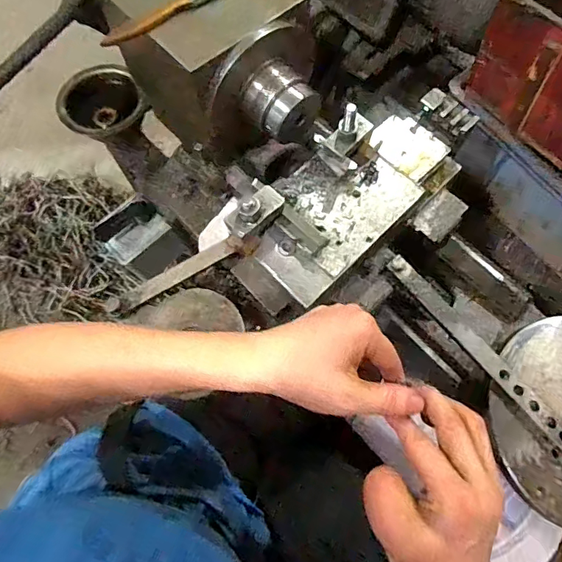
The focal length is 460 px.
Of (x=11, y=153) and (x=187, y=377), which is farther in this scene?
(x=11, y=153)

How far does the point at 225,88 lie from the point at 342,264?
212 mm

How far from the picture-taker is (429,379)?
50.0 centimetres

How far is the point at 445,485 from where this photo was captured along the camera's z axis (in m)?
0.298

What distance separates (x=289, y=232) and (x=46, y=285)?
3.916 feet

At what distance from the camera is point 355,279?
20.10 inches

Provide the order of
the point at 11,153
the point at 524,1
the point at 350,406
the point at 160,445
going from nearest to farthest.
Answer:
the point at 350,406, the point at 524,1, the point at 160,445, the point at 11,153

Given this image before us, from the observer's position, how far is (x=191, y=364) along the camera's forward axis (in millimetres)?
334

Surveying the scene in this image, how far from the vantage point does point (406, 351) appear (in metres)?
0.502

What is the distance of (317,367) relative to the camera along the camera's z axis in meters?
0.318

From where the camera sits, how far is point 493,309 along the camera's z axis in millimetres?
518

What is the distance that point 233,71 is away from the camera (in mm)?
427

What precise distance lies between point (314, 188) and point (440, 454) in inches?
10.63

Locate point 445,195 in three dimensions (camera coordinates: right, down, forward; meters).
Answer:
(0.200, -0.105, 0.533)

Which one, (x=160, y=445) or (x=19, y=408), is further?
(x=160, y=445)

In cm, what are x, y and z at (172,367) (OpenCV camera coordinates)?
(-7.2, 5.4, 33.3)

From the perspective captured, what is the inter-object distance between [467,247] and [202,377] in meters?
0.351

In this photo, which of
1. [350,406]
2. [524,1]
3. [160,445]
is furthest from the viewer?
[160,445]

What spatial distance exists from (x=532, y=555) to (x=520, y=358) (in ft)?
0.696

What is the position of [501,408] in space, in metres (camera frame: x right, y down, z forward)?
(0.213, 0.117, 0.456)

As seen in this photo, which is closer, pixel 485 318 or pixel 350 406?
pixel 350 406

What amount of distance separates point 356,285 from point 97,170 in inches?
53.32

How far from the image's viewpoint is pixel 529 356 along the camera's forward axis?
47.3cm
